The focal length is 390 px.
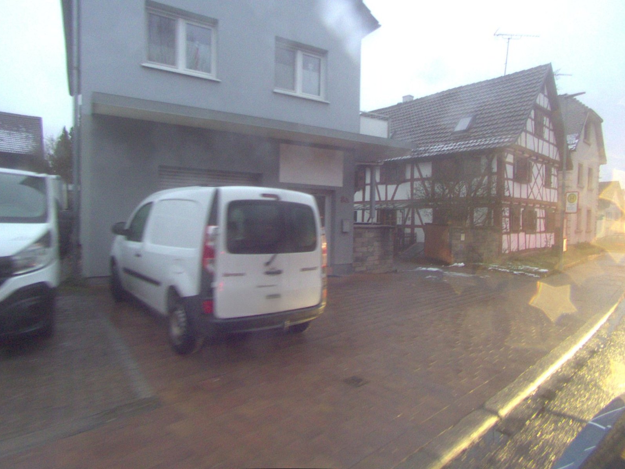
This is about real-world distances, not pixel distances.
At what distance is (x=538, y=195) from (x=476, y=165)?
5704 millimetres

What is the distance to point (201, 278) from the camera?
3.75 metres

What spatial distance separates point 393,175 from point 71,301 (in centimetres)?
1742

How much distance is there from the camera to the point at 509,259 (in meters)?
15.3

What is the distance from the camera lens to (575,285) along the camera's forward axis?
1105 centimetres

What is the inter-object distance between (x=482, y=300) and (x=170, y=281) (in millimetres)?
6402

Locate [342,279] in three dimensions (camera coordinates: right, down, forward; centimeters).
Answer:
(70, 103, 924)

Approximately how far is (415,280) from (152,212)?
7210mm

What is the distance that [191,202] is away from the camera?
414 centimetres

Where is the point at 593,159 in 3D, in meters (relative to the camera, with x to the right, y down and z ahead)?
(18.03, -4.65, 26.08)

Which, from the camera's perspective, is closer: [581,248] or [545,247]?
[545,247]

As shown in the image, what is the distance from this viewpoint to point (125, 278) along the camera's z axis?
19.0 ft

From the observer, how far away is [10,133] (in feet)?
127

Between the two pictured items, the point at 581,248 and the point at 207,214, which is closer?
the point at 207,214

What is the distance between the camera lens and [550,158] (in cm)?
2058

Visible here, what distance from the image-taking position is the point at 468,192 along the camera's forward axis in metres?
15.8

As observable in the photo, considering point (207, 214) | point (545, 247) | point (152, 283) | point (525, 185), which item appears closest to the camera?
point (207, 214)

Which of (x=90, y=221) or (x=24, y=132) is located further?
(x=24, y=132)

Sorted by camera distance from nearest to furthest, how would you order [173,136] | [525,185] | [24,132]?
[173,136] → [525,185] → [24,132]

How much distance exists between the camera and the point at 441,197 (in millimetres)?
16028

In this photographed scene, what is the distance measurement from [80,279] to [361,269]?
696 cm

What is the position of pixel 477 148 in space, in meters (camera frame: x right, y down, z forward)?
(6.99, -3.53, 16.96)

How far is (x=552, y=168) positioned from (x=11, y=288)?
23.3m
